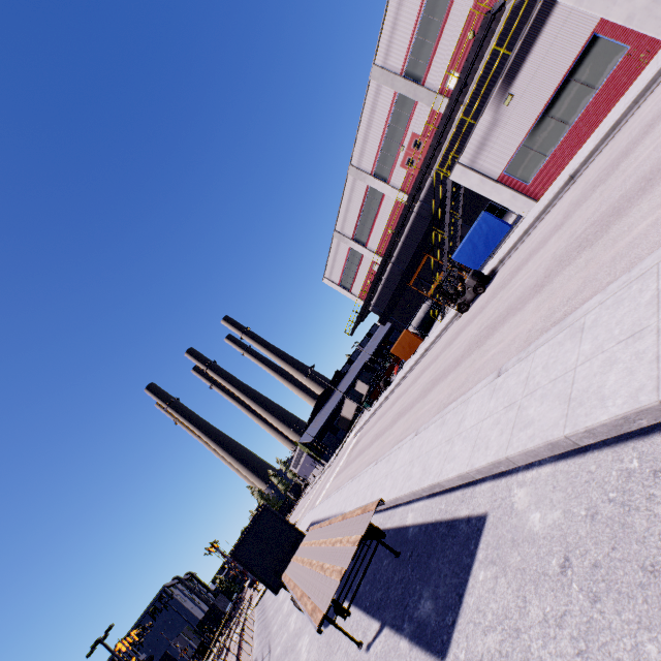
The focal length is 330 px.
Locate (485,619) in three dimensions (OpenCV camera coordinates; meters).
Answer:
(2.05, 3.80, 4.35)

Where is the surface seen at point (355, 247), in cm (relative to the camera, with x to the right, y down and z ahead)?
(292, -961, 3819)

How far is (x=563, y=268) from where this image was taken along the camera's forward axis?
8906 millimetres

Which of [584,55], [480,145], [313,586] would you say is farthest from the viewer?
[480,145]

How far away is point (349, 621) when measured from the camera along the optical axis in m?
8.66

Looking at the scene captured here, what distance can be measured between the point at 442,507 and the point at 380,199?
99.5ft

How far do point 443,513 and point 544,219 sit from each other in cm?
1381

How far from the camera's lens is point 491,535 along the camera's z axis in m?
5.30

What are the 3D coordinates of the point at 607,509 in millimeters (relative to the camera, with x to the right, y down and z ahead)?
(3069, 1983, 3658)

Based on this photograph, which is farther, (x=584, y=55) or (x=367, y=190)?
(x=367, y=190)

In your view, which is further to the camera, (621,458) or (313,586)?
(313,586)

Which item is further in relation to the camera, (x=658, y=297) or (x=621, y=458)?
(x=658, y=297)

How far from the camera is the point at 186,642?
62031mm

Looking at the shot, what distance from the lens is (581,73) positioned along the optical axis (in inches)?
564

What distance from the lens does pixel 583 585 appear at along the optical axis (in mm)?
3410

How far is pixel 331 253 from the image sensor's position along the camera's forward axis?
41.3m

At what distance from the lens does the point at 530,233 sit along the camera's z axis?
1599 centimetres

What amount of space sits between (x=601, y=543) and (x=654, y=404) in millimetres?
1568

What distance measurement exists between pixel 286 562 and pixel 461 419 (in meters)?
12.5

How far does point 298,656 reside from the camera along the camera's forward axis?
1090cm

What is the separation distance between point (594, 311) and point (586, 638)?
4441mm

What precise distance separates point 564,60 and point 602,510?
61.1ft

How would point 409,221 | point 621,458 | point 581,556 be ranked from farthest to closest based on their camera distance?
point 409,221 → point 621,458 → point 581,556
